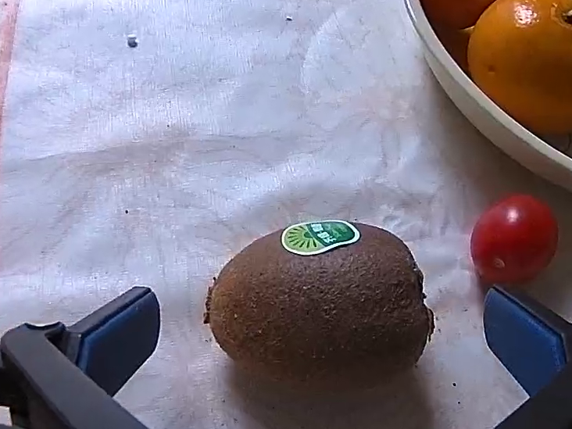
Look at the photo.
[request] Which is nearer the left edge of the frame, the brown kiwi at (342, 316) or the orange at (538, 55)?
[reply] the brown kiwi
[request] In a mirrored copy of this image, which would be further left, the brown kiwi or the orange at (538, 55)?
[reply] the orange
